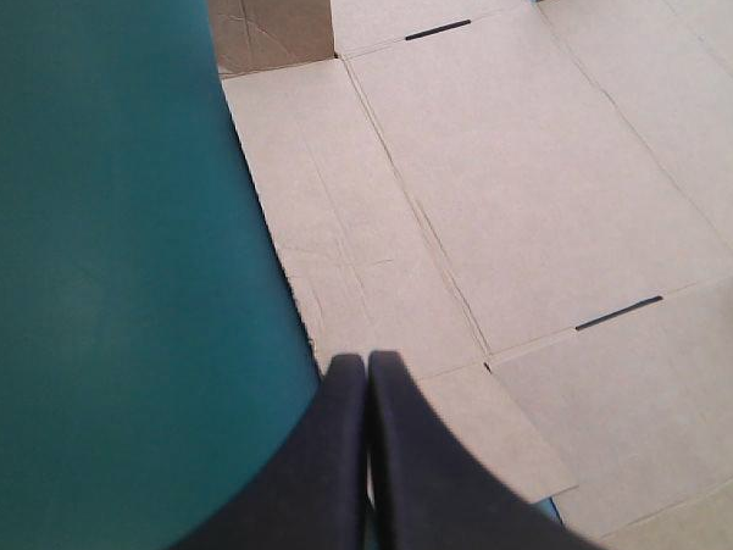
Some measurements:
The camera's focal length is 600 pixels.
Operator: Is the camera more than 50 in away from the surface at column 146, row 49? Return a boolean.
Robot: False
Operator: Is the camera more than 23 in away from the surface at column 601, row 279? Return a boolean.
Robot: False
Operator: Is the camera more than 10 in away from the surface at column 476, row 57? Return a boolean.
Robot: True
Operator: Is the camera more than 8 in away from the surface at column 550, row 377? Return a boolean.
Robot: True
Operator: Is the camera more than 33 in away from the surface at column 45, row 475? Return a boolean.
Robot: False
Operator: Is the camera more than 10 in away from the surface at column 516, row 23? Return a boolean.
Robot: True
